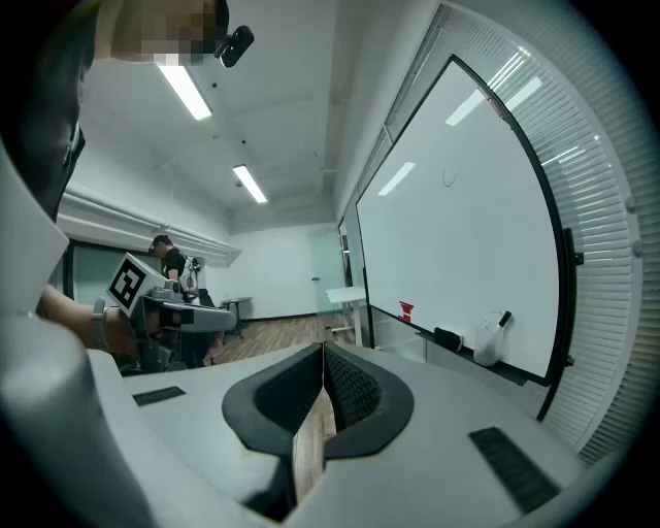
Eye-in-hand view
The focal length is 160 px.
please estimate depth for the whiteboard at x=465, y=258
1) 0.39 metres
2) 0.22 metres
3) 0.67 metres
1
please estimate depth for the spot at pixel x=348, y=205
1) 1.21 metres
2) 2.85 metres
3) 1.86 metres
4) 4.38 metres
2
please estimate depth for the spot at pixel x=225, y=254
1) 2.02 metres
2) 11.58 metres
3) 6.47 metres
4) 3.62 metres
4
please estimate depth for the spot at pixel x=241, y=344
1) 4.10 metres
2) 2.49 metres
2
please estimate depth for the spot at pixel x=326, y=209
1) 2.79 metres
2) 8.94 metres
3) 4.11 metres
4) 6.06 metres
3
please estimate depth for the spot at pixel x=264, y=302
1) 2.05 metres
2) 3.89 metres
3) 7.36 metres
2
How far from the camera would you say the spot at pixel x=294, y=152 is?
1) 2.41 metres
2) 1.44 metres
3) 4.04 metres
1
